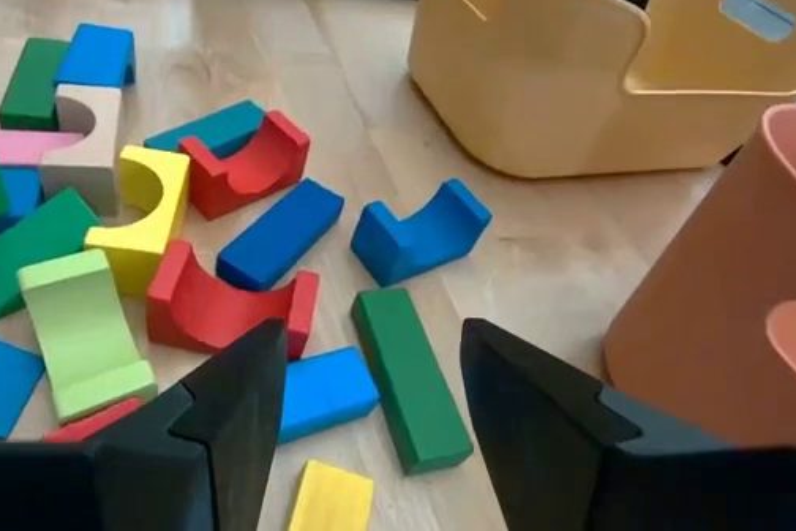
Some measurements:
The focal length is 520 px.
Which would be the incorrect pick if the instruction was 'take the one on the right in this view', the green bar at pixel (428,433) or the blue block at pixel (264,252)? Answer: The blue block
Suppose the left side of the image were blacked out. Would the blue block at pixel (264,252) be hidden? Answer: Yes
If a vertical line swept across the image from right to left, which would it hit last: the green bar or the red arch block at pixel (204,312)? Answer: The red arch block
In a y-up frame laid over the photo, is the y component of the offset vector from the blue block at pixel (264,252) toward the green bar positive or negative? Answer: Negative
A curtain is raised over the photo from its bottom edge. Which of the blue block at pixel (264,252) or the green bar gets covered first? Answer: The green bar
